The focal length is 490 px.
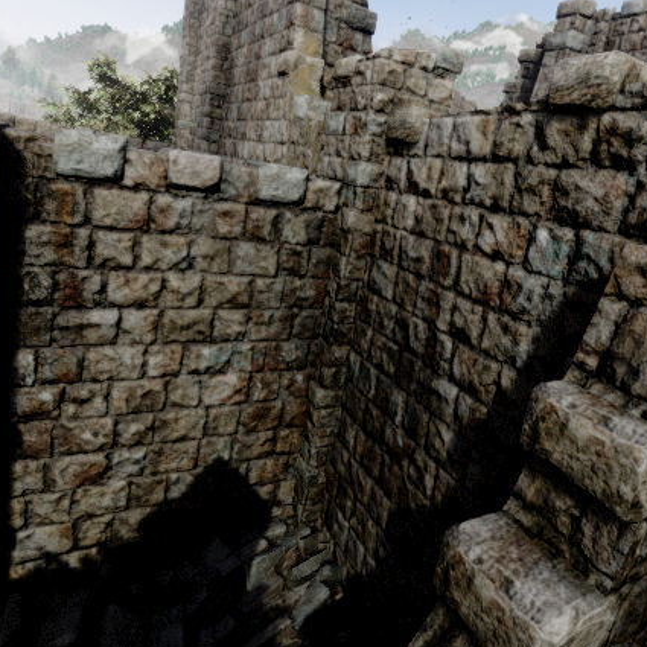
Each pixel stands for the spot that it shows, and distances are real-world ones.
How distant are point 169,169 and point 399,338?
136 inches

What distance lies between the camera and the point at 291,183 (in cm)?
630

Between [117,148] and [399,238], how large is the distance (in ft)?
11.3

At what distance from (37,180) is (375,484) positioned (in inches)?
214

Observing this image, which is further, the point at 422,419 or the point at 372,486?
the point at 372,486

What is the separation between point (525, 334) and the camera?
14.5ft

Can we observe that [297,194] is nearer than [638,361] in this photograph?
No

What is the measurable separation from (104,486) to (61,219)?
11.5ft

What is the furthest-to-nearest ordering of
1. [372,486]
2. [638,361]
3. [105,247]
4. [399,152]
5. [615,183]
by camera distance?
1. [372,486]
2. [399,152]
3. [105,247]
4. [615,183]
5. [638,361]

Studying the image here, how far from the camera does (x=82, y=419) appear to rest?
20.7 ft

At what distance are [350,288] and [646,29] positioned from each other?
12078mm

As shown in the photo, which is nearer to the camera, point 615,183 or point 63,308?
point 615,183

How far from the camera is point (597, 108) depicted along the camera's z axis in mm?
3595

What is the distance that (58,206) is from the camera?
17.5 ft

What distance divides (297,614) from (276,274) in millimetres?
4552

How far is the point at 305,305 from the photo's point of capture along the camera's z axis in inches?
280

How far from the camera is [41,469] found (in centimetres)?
633

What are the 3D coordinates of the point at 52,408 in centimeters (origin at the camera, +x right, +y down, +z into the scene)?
(-319, 96, 611)

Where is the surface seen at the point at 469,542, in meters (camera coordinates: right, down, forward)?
(0.89, 1.30, 3.07)

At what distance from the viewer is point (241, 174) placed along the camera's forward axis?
6034 mm

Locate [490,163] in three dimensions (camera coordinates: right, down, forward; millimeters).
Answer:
(1702, -1632, 4708)

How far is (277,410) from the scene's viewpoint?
7.57m

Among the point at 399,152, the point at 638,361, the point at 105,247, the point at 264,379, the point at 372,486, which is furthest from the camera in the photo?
the point at 264,379
